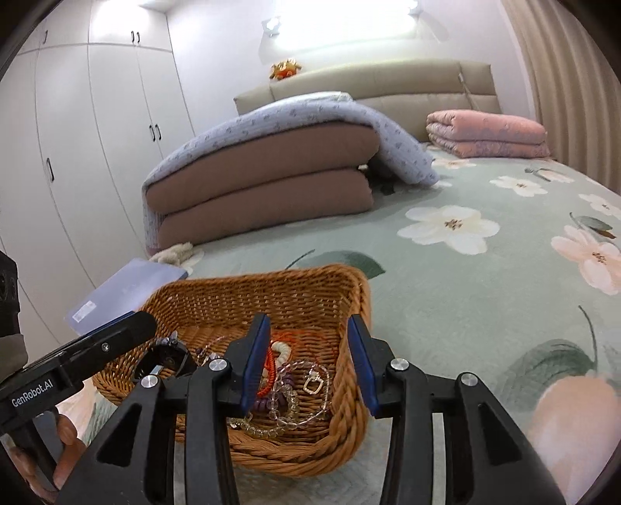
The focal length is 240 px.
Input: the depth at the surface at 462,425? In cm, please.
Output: 4.9 centimeters
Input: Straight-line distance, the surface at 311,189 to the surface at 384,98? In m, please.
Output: 1.209 meters
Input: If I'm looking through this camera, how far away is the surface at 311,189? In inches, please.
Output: 20.2 inches
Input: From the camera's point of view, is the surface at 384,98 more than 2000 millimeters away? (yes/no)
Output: No
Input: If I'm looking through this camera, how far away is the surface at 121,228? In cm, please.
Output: 101.3 centimeters
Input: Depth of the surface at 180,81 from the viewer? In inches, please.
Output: 55.4 inches
